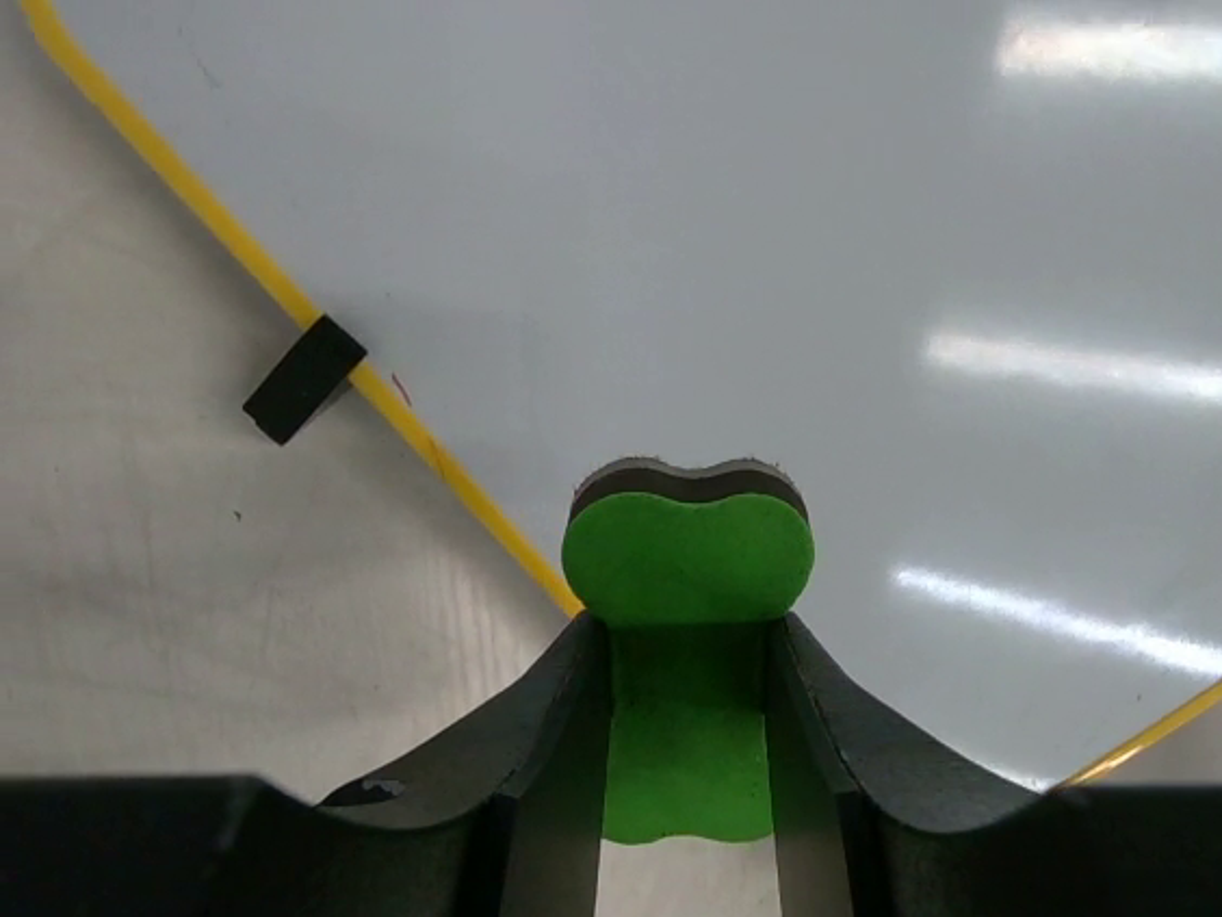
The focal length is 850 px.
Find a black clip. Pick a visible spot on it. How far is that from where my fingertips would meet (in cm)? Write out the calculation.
Where the fingertips would meet: at (688, 629), depth ≈ 14.9 cm
Black clip: at (304, 376), depth ≈ 21.2 cm
Forward = object depth − fingertip depth = 21.2 − 14.9 = 6.3 cm
Right of the fingertips ≈ -9.7 cm
Down from the fingertips ≈ -5.6 cm
Straight-line distance = √(forward² + right² + down²) = √(6.3² + (-9.7)² + (-5.6)²) = 12.9 cm
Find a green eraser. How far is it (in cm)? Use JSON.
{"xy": [690, 566], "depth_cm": 13.1}
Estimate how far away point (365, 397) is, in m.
0.238
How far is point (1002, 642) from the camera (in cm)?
26.8
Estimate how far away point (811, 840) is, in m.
0.078
